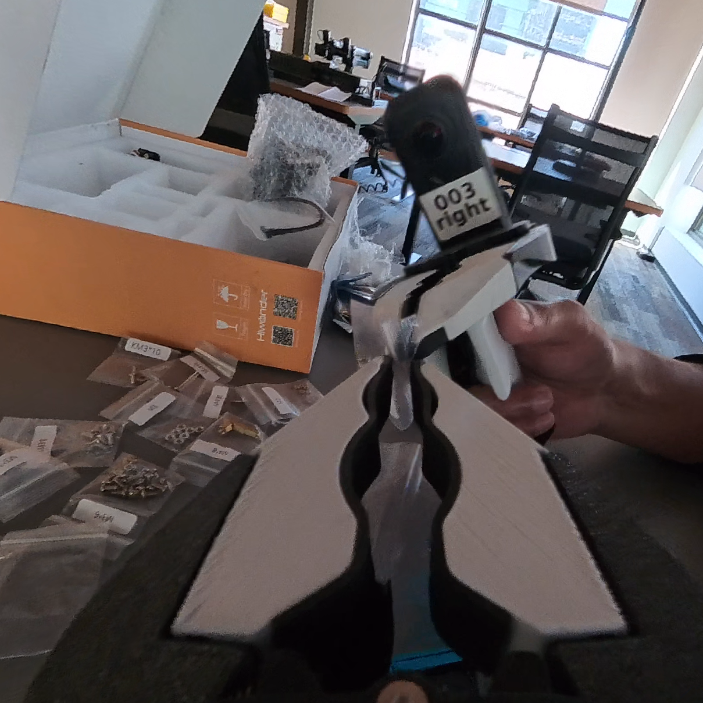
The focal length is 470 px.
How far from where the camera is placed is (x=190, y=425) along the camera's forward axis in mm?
311

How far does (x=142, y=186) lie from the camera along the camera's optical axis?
0.484 meters

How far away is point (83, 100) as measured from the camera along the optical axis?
20.87 inches

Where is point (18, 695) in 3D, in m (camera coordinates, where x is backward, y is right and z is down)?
(-0.175, -0.121, 0.128)

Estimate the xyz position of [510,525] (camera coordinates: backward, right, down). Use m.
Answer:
(-0.073, 0.027, 0.030)

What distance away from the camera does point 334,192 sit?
23.86 inches

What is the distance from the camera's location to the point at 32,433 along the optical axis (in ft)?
0.942

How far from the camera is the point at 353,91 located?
261.9 cm

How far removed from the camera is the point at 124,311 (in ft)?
1.219

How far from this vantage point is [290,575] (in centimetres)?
6.8

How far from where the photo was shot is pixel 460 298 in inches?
6.48

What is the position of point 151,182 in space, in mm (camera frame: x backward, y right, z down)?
(-509, -187, -157)
